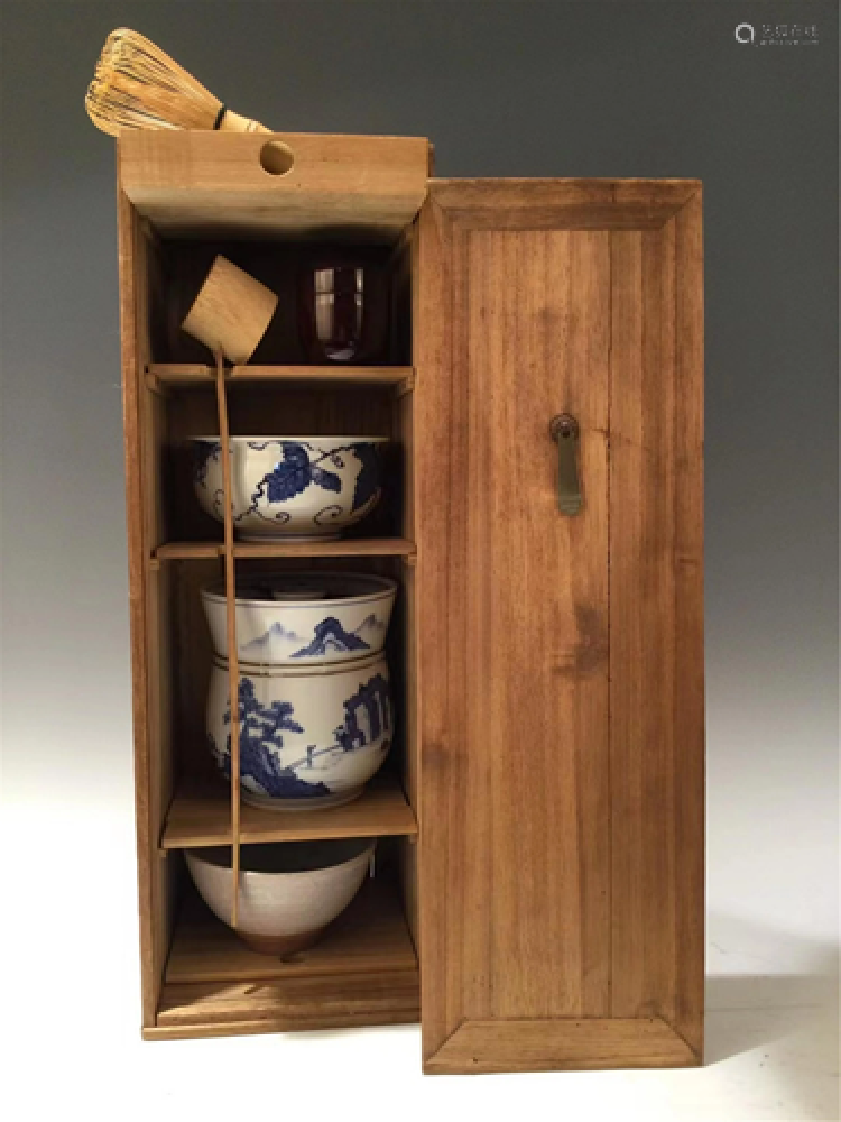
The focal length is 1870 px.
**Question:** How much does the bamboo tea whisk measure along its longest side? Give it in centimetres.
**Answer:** 11

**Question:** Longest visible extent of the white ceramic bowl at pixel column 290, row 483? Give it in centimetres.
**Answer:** 12

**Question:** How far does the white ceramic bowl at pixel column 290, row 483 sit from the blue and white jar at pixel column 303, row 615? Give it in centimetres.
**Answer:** 9

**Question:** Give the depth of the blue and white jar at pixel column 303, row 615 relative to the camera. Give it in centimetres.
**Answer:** 125

